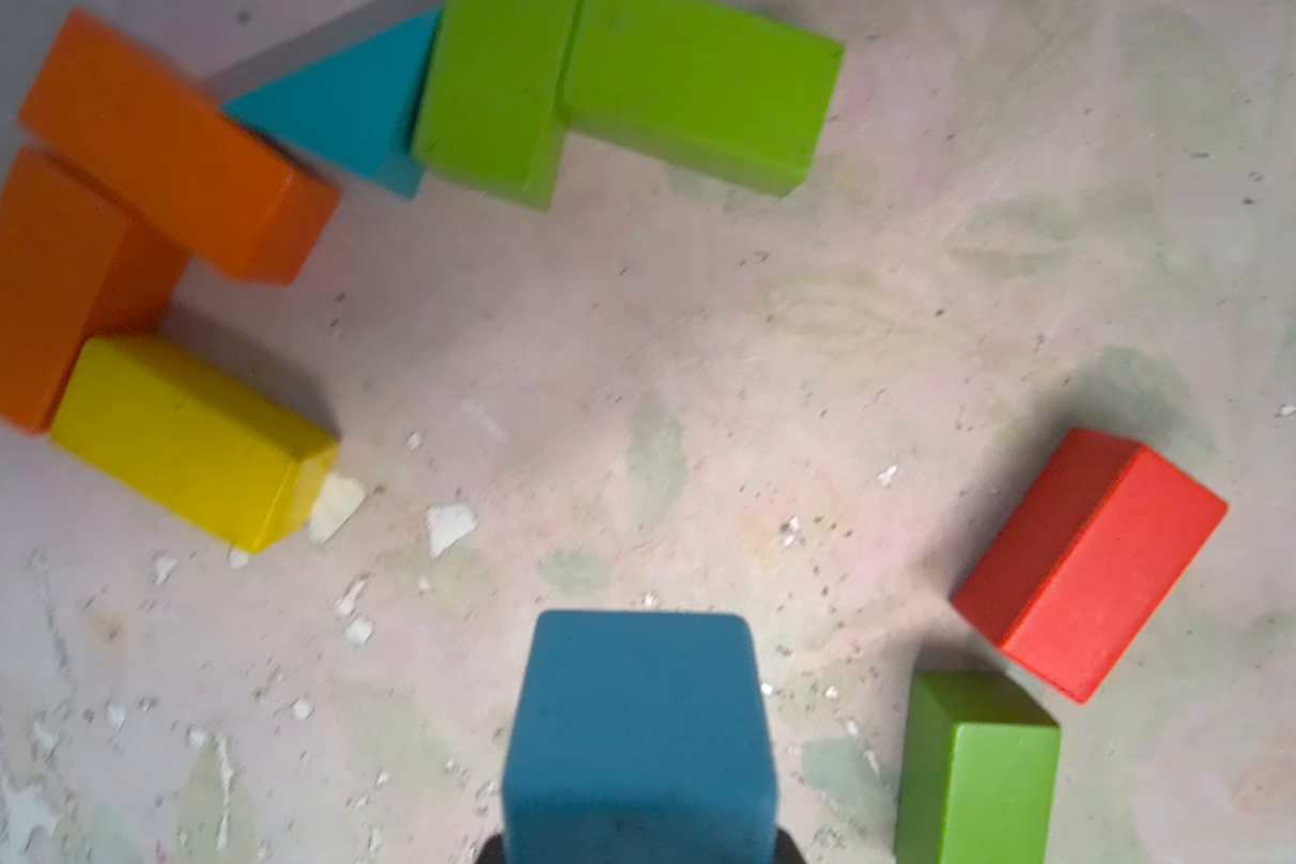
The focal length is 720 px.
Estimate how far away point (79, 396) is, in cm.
17.4
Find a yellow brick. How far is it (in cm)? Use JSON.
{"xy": [155, 419], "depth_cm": 17.5}
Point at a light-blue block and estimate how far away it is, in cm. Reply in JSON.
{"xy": [641, 784], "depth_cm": 7.2}
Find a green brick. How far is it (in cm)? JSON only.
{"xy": [705, 85], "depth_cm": 16.2}
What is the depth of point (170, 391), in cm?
17.4
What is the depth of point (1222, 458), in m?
0.205
